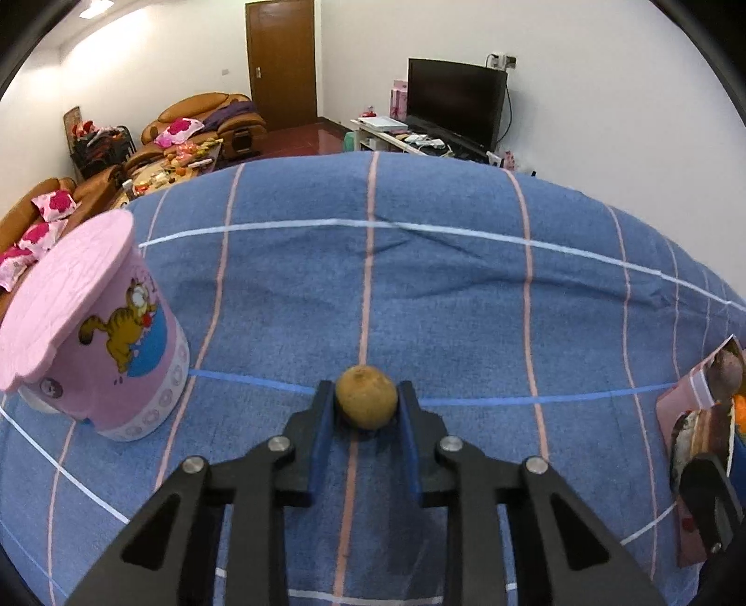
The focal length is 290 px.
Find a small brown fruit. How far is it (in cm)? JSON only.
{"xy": [366, 403], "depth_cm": 10.4}
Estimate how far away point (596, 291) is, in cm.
13.7
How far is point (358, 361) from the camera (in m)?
0.14
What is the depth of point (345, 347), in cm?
13.9
